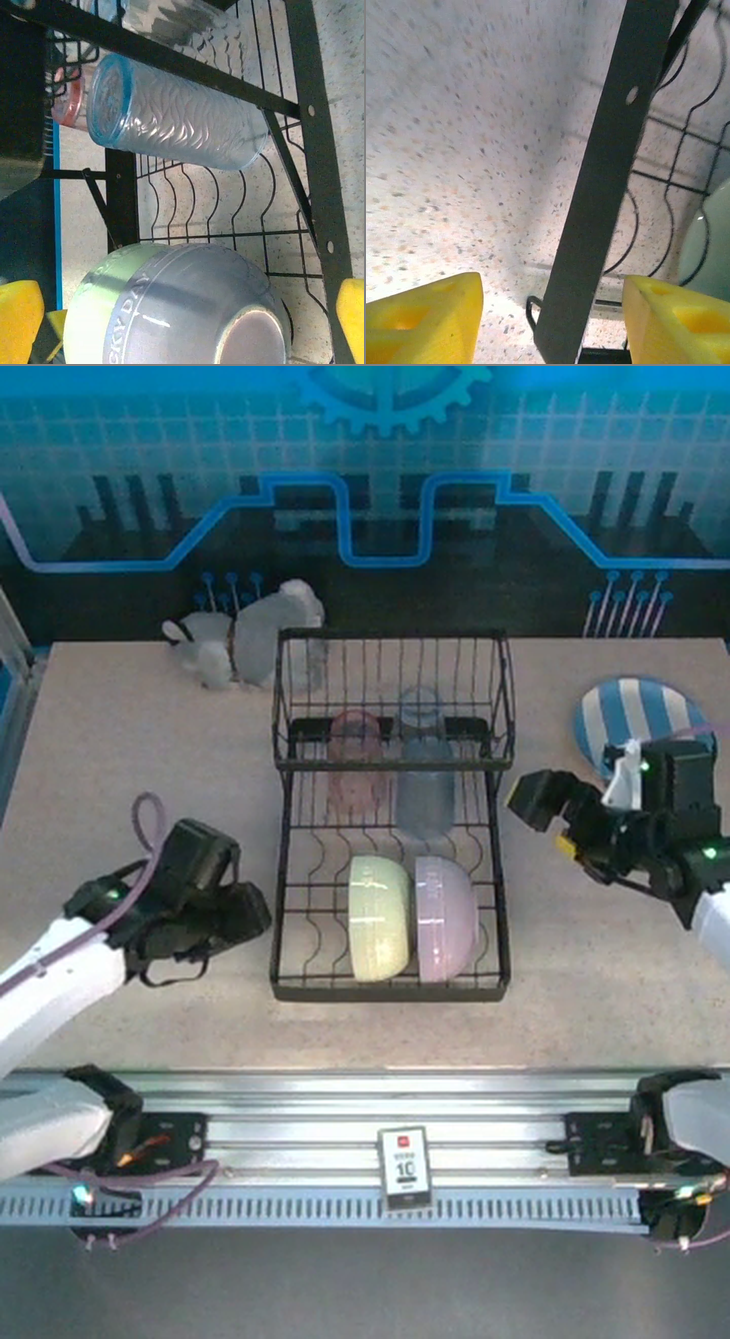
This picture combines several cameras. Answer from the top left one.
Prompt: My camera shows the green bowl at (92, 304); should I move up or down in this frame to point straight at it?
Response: down

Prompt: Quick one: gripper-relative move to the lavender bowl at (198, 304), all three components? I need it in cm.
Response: right 0.7 cm, down 7.7 cm, forward 6.6 cm

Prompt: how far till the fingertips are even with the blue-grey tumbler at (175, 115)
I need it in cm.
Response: 14.6 cm

